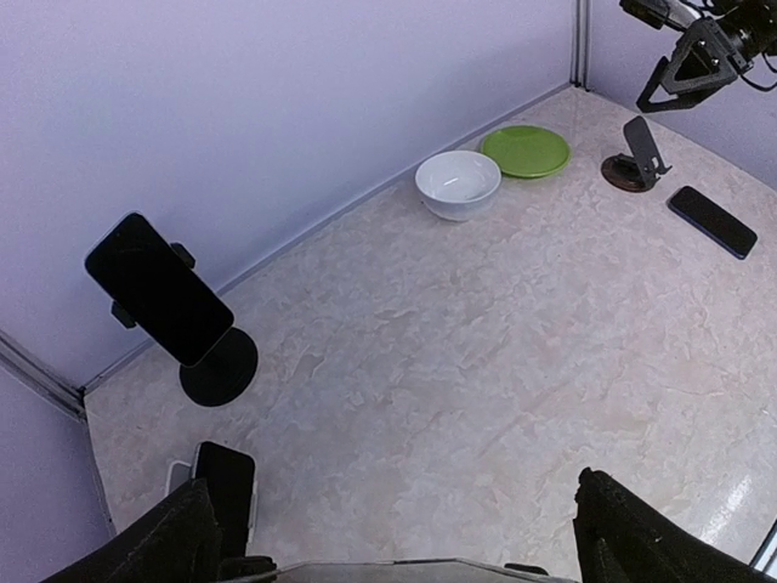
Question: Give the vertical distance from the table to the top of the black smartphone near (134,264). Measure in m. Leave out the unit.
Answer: 0.251

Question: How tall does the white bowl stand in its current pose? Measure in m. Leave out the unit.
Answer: 0.067

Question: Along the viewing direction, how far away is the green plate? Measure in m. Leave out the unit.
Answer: 0.668

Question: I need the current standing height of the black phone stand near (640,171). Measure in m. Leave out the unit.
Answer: 0.087

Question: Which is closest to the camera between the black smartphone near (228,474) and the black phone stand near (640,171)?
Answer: black smartphone

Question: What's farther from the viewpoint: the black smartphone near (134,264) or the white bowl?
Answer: white bowl

